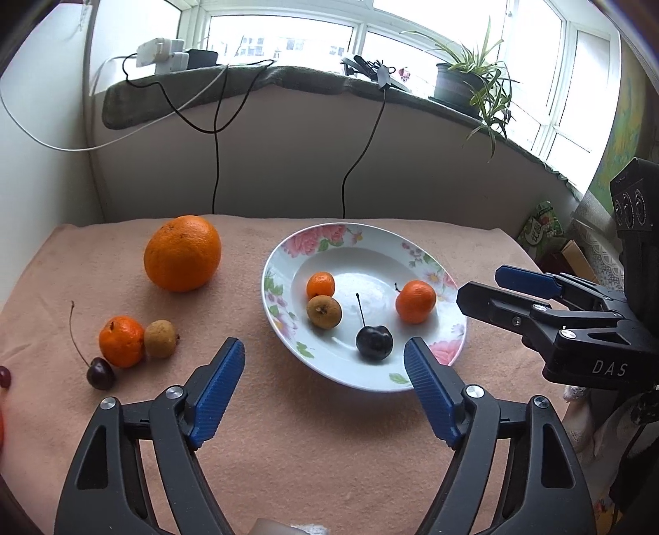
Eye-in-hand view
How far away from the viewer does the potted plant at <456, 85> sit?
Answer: It's about 15.3 inches away.
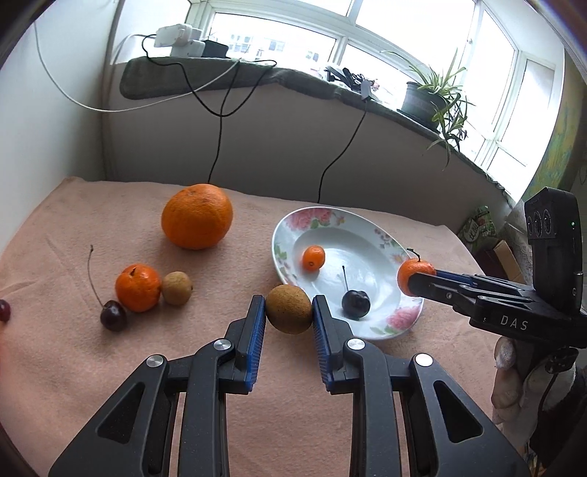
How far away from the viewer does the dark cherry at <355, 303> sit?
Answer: It's about 7.6 inches away.
